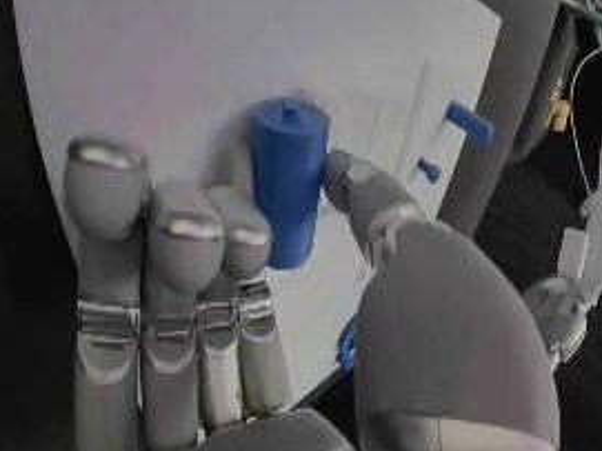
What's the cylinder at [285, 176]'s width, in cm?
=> 2.8 cm
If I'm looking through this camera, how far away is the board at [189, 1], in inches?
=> 3.4 in
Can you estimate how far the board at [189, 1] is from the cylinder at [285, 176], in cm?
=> 6.3 cm
